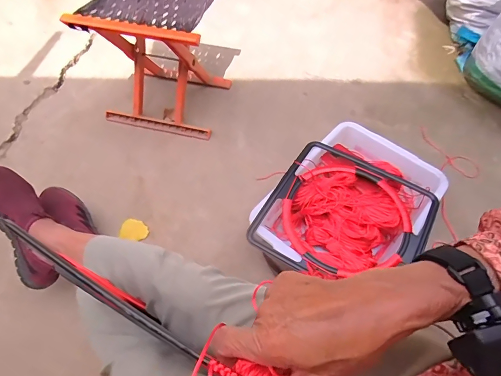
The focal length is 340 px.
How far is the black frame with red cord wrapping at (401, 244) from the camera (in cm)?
76.2
